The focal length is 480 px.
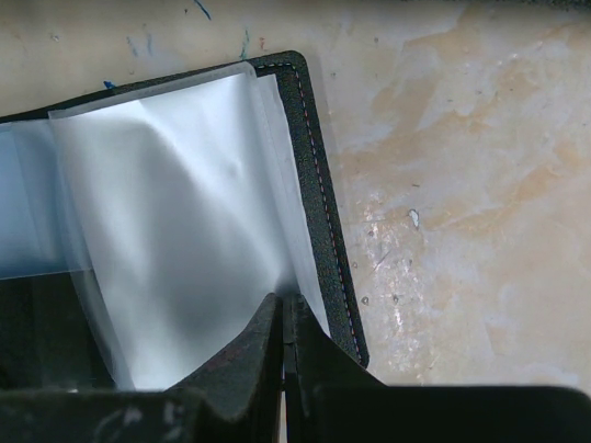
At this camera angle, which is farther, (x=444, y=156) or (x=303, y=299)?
(x=444, y=156)

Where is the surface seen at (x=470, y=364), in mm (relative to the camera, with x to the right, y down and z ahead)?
(60, 49, 160)

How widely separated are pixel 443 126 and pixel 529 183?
0.117 feet

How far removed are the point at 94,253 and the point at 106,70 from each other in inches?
2.27

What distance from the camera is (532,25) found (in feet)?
0.522

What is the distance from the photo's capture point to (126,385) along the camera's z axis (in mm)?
146

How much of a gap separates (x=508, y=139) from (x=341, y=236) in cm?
6.5

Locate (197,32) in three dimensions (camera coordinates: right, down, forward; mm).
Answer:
(-31, -60, 152)

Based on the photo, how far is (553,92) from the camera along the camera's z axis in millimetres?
160

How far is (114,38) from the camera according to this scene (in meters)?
0.150

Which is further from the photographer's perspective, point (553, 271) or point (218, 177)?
point (553, 271)

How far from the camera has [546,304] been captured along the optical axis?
161mm

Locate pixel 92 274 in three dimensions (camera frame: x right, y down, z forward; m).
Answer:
(-0.061, 0.016, 0.143)

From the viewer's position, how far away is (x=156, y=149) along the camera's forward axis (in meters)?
0.140

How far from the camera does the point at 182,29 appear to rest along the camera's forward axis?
151mm

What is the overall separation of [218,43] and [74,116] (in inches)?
1.96

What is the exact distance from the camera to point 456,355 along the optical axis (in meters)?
0.159

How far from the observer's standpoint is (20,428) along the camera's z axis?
0.032 meters

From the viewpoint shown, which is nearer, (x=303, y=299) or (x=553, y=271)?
(x=303, y=299)

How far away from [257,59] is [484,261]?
10.0 centimetres
